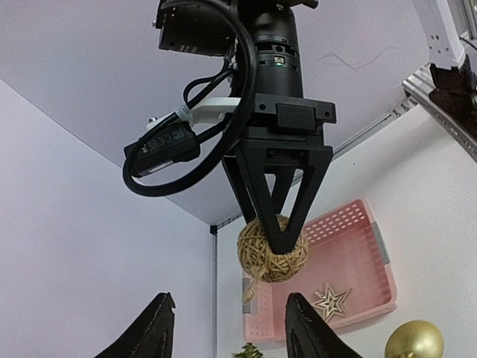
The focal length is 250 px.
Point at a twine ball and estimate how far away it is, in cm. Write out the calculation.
Location: (265, 266)
Edge pixels: (239, 262), (307, 253)
Apparent size = √((307 − 239)² + (262 − 253)²) = 69 px
Real size ≈ 5.1 cm
Distance from the camera = focal length × real size ÷ apparent size = 250 × 5.1 ÷ 69 = 18.5 cm
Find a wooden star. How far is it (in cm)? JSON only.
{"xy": [330, 302], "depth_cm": 42.2}
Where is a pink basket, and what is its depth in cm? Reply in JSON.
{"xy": [348, 257], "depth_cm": 45.2}
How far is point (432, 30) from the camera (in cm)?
27.9
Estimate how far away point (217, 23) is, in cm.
16.5
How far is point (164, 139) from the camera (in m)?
0.169
